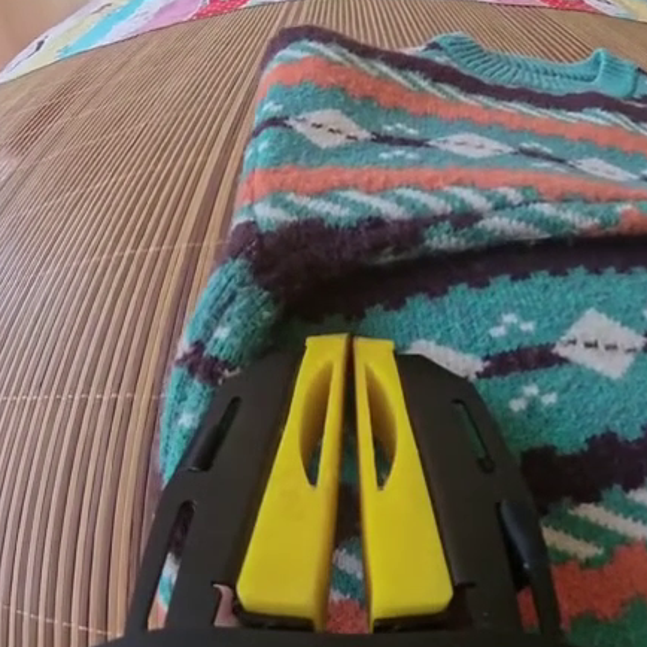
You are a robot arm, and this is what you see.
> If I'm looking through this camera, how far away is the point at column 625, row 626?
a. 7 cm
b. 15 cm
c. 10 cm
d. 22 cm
c
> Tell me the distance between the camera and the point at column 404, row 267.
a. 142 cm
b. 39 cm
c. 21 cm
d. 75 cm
c
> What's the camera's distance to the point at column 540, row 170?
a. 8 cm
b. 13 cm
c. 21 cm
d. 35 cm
c
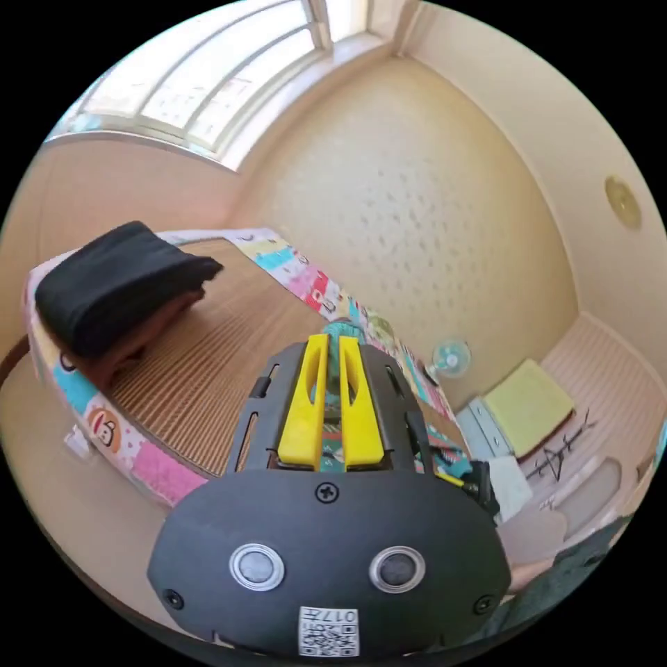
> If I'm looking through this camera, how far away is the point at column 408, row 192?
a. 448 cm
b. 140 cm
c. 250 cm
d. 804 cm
b
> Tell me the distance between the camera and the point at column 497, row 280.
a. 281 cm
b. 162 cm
b
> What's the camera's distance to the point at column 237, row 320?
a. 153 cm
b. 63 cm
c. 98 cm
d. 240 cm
b
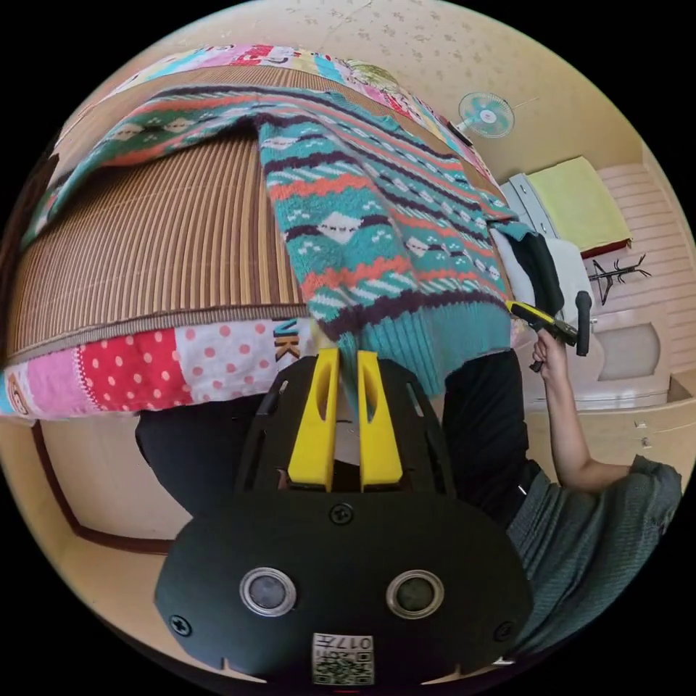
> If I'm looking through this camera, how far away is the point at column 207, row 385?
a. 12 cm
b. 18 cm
b
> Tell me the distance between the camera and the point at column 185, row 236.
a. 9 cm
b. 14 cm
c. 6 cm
b
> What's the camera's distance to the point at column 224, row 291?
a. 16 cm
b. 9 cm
a
